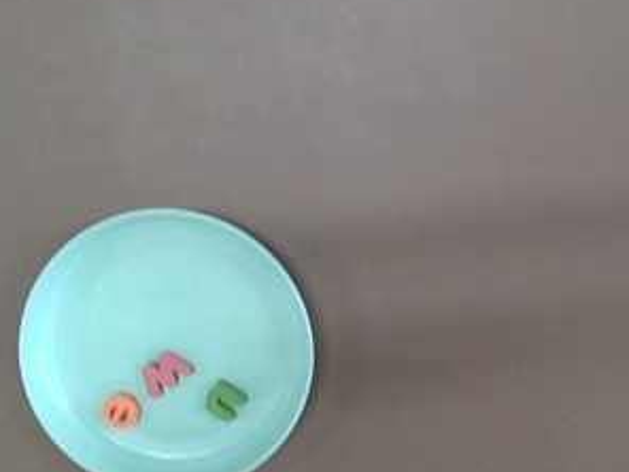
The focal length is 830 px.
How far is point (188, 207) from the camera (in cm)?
56.7
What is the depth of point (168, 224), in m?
0.554
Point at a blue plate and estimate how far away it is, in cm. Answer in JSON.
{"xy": [166, 345], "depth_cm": 57.4}
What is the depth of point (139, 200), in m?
0.566
